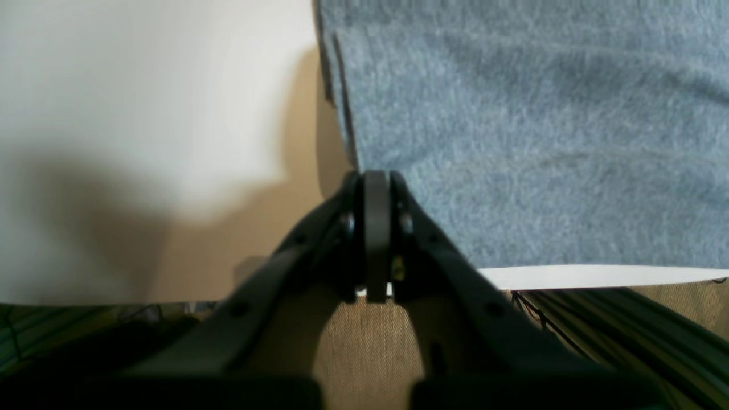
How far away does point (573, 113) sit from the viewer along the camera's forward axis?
0.558 ft

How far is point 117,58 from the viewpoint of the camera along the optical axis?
17.3 centimetres

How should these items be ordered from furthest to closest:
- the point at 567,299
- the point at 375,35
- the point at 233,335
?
the point at 567,299 > the point at 375,35 > the point at 233,335

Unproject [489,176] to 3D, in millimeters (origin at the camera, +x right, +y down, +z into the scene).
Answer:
(61, -16, 158)

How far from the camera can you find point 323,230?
0.299 ft

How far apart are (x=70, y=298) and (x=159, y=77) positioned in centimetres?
14.8

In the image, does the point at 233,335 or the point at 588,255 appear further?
the point at 588,255

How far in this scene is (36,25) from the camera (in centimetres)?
17.3

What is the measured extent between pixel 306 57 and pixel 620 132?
179 mm

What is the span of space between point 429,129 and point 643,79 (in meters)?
0.118

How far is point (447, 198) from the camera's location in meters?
0.155

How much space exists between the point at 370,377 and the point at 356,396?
8.9 cm

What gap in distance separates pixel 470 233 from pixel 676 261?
0.129 metres

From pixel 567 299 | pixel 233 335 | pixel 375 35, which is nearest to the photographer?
pixel 233 335

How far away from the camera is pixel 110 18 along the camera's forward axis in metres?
0.171

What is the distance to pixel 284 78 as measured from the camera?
16.8 cm

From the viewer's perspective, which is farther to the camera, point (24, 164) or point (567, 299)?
point (567, 299)

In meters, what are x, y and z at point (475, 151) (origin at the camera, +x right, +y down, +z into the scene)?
(0.054, -0.029, 0.159)

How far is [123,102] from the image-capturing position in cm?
17.6

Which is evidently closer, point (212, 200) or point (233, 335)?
point (233, 335)

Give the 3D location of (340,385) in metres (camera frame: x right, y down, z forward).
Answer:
(-0.107, 0.634, 1.107)

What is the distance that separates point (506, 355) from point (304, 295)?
0.047m

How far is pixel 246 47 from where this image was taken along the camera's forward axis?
0.168 m
